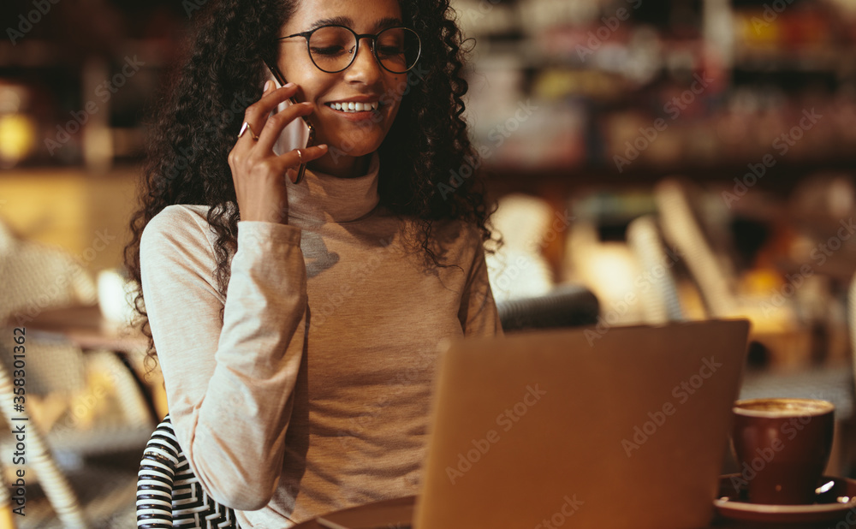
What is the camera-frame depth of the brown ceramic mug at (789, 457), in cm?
264.0
